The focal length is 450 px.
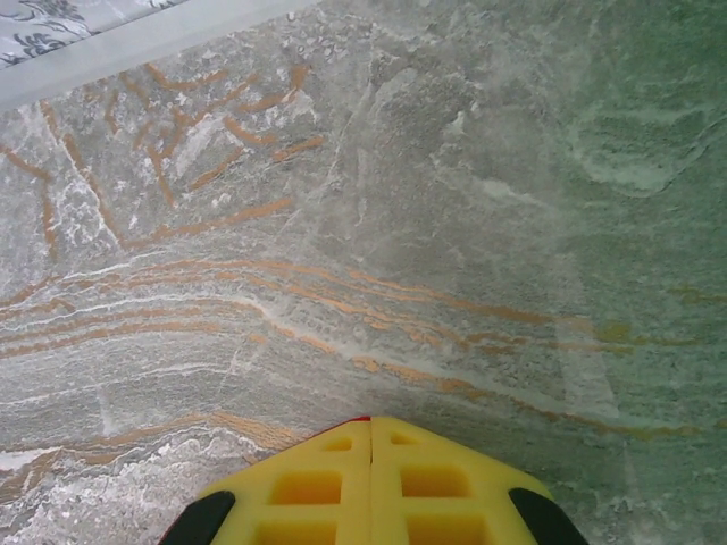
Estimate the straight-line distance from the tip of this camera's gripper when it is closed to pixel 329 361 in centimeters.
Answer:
2.1

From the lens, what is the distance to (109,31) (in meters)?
0.152

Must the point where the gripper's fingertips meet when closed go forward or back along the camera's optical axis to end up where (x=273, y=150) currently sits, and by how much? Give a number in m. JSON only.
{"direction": "forward", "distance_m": 0.021}

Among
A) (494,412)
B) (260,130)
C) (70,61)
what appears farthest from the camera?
(70,61)

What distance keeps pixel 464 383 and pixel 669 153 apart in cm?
6.4

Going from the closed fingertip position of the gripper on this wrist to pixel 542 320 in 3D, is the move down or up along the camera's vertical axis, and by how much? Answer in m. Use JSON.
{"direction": "up", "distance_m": 0.025}

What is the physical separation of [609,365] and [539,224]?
0.106 ft

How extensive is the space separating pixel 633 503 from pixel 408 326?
56mm

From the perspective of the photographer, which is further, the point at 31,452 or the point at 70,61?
the point at 70,61

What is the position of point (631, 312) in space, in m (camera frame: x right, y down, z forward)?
(0.054, 0.008, 0.089)

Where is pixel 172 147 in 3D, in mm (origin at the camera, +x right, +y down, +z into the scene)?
(-54, -35, 123)

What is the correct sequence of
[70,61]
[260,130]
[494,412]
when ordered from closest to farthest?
[494,412]
[260,130]
[70,61]

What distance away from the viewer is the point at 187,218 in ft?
0.391

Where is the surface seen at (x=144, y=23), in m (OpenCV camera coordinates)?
(-0.074, -0.084, 0.148)

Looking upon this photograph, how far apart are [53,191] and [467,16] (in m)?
0.127

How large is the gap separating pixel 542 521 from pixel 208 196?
0.104 m

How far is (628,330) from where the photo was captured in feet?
0.292

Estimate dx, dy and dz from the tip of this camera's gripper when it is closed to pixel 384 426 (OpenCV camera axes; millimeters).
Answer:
(3, -6, -7)

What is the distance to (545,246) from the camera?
9.5cm

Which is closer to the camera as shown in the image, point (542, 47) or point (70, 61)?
point (542, 47)

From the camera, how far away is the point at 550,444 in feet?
0.299

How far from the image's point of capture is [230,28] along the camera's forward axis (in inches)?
5.17

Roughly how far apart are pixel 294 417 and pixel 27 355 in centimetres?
8.7

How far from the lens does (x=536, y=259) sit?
0.095 metres

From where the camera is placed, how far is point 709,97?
0.089 metres

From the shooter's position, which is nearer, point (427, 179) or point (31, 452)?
point (427, 179)

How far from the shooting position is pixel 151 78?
12.7 centimetres
